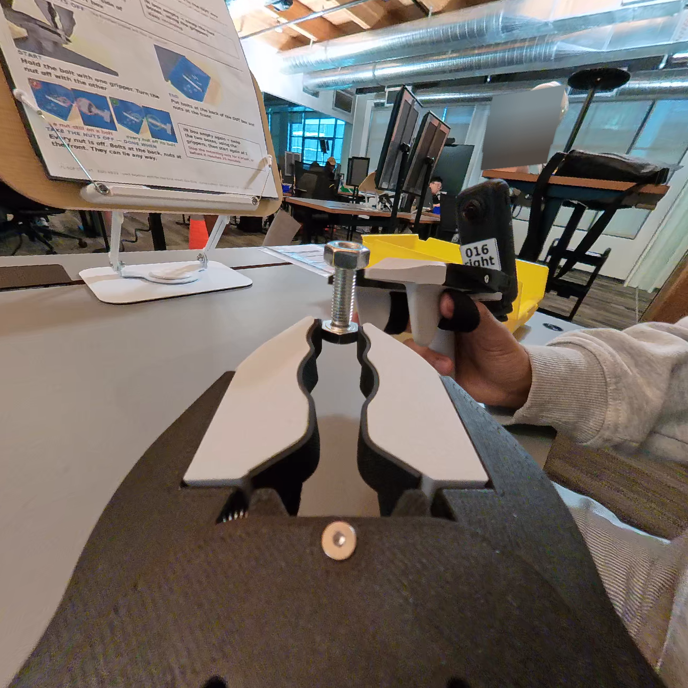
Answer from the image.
How far does the surface at (625, 107) lie from the point of view of this shot, in inches? Format: JSON
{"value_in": 188.0}
How far off is the surface at (221, 162) from whoever took this picture, in inches? Format: JSON
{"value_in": 16.2}
distance camera the surface at (407, 96)
I need it in inches. Format: JSON
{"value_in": 40.0}
Which is further into the scene, the surface at (286, 416) or the surface at (137, 127)? Format: JSON
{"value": "surface at (137, 127)"}
Estimate the true distance between the surface at (137, 127) and the surface at (407, 96). I need it in inches. Format: JSON
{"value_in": 40.4}
Estimate how far from the lens the surface at (632, 67) is. I need it in inches. Format: JSON
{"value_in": 161.1}
